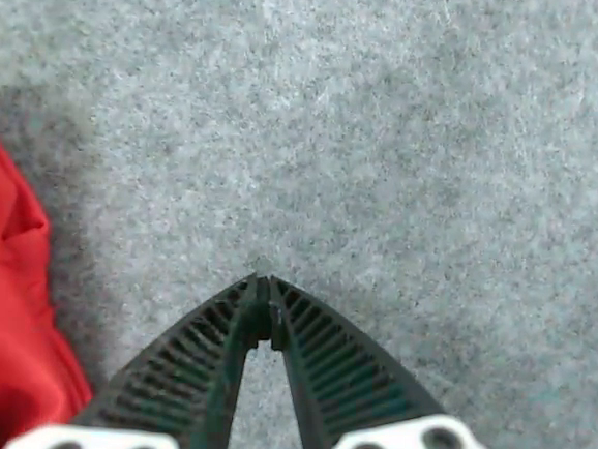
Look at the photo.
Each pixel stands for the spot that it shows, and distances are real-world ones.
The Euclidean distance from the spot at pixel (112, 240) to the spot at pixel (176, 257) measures 19mm.
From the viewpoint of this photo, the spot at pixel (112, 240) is 140mm away.
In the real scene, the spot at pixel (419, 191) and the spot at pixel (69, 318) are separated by 111mm, point to point.
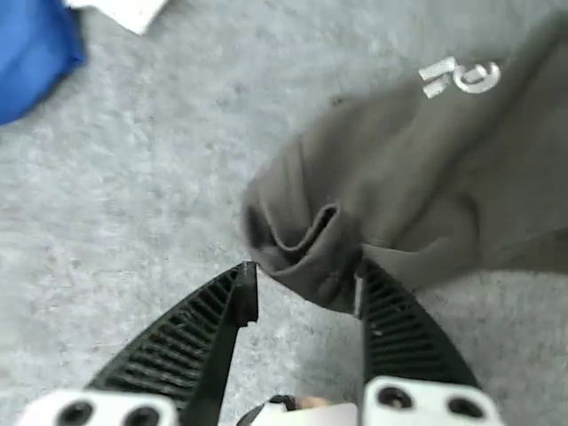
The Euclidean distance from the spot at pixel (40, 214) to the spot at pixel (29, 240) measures 15mm.
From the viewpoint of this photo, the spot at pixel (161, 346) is 91mm away.
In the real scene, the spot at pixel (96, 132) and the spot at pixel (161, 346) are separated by 128mm, point to point.
